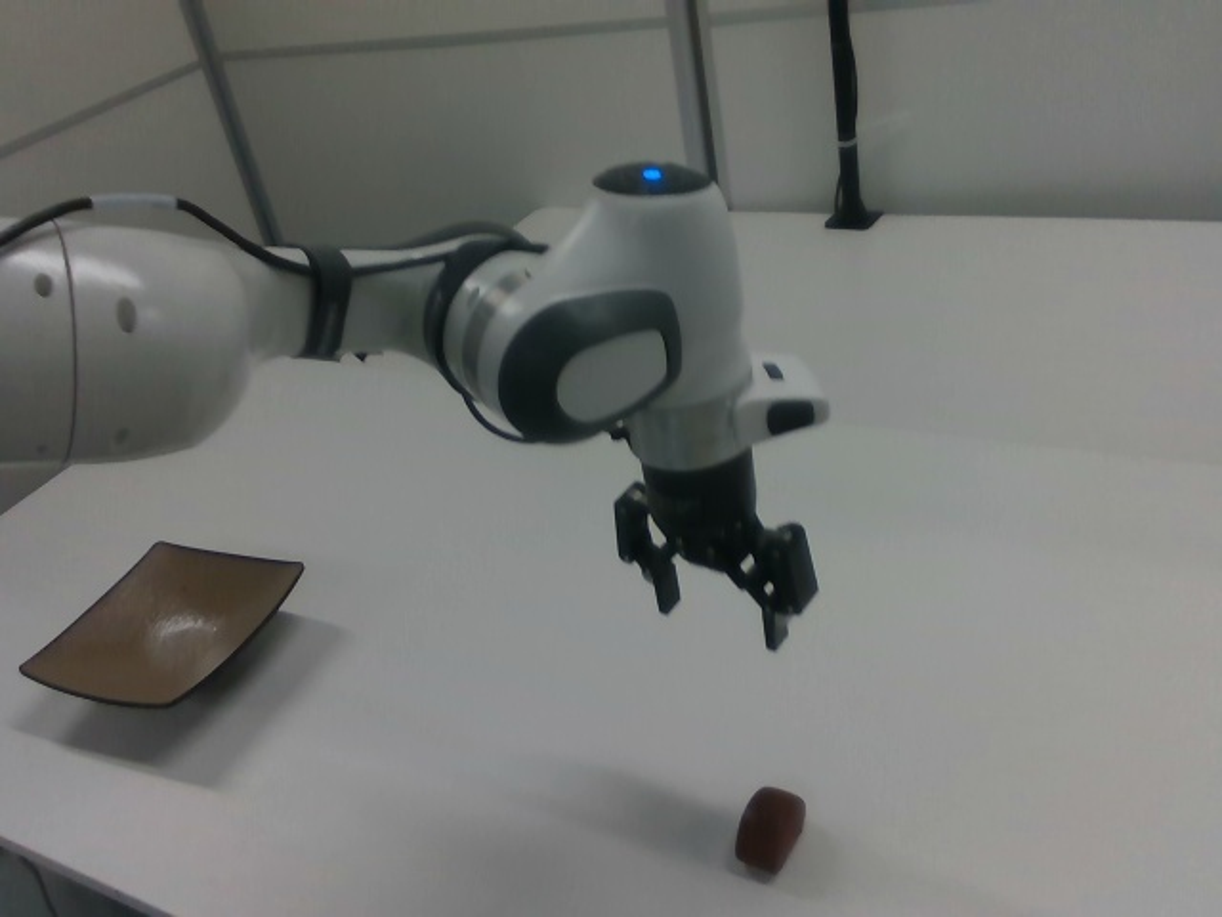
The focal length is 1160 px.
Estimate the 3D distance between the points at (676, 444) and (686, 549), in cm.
12.2
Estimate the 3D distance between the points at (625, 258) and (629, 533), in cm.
26.1
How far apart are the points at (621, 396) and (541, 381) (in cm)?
4.9
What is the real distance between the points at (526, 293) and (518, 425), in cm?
7.3
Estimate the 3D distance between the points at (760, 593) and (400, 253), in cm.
32.9
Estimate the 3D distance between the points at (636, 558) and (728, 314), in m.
0.24
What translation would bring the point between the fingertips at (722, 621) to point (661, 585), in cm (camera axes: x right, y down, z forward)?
-4.5, -2.6, 0.4
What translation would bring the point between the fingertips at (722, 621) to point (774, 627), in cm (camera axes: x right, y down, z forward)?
3.2, -0.2, -4.3
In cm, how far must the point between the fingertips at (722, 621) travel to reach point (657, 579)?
5.7
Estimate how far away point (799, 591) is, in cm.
78.7
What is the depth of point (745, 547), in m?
0.78
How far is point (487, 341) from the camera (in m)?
0.64
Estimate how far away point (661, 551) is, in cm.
82.2
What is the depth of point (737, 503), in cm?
75.8
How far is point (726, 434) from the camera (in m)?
0.72
